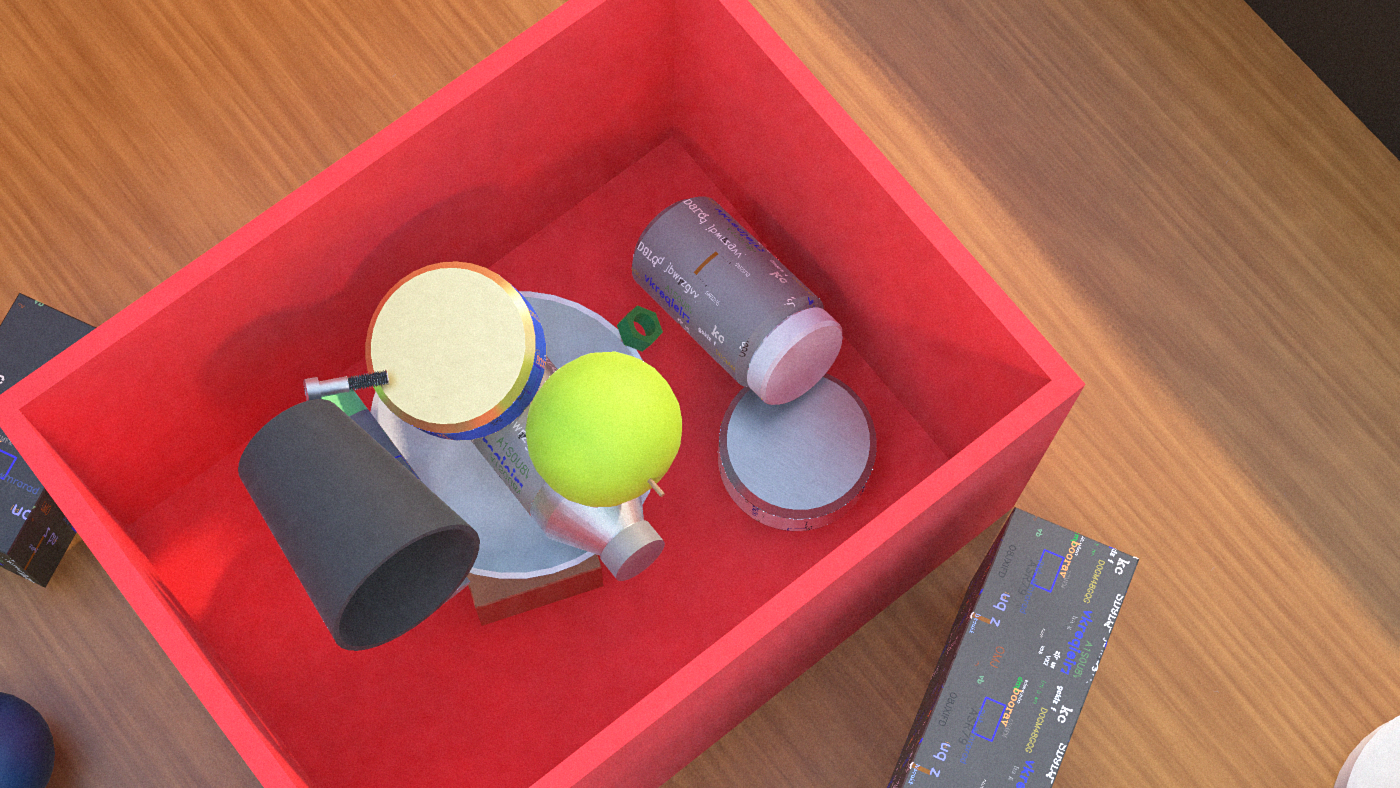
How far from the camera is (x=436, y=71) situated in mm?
1321

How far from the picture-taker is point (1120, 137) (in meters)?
1.317

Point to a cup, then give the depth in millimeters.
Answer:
[355,524], 1015 millimeters

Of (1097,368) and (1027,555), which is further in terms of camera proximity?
(1097,368)

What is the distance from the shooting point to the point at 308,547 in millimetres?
1024

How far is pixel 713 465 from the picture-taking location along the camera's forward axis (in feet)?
4.097

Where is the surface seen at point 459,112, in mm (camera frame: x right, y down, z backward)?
(-115, -135, -1085)

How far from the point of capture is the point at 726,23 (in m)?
1.106

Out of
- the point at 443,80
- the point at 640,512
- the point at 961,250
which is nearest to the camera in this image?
the point at 961,250

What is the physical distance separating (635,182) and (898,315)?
0.681ft

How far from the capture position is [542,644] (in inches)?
47.90

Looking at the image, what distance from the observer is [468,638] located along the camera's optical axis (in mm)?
1217

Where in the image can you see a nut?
(648, 324)

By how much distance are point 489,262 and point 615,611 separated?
211mm

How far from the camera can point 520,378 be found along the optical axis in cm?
109.6

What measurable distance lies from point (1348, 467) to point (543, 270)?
462mm

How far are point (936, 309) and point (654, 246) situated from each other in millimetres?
177

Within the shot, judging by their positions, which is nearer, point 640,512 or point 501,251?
point 640,512

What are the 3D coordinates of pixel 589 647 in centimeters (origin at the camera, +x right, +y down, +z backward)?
(-5.9, 13.6, -121.7)
